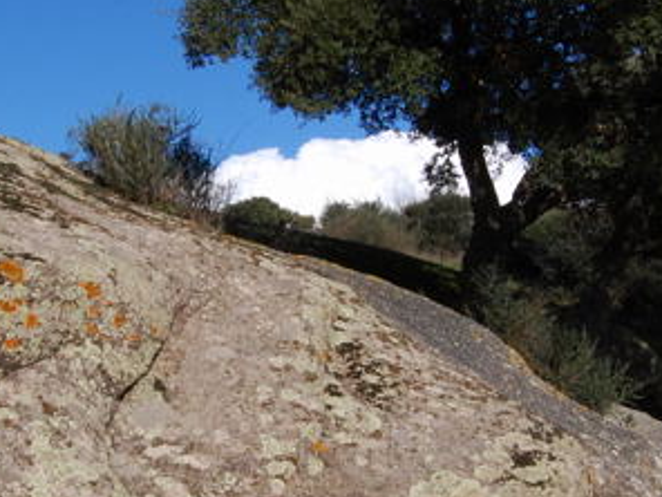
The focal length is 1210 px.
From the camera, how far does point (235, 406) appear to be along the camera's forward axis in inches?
443

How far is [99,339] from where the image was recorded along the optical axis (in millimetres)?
10714

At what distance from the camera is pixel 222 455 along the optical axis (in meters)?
10.8

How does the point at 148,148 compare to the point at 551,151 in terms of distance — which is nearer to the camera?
the point at 148,148

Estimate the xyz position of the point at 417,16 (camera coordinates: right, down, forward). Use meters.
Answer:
(1.53, -4.16, 21.92)

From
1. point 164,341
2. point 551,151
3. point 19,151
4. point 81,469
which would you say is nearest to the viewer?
point 81,469

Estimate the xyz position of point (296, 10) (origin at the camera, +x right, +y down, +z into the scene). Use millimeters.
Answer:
(-614, -4108, 20914)

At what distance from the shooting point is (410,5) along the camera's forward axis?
21.8 m

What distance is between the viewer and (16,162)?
14202 mm

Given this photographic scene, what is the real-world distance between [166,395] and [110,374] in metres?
0.67

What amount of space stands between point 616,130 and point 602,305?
4125mm

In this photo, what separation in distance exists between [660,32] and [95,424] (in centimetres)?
1195

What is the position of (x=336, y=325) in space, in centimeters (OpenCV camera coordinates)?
(5, 80, 1272)

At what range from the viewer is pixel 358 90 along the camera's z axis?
2134cm

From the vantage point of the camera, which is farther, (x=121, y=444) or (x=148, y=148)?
(x=148, y=148)

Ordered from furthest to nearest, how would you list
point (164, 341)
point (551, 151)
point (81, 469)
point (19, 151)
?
point (551, 151) > point (19, 151) > point (164, 341) > point (81, 469)

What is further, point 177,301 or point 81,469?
point 177,301

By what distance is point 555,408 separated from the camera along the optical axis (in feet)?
43.5

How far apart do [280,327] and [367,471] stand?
197cm

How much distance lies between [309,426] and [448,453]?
1.31 meters

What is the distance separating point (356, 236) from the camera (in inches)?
1935

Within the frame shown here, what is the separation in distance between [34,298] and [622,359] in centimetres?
1490

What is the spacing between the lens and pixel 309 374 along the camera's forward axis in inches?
466
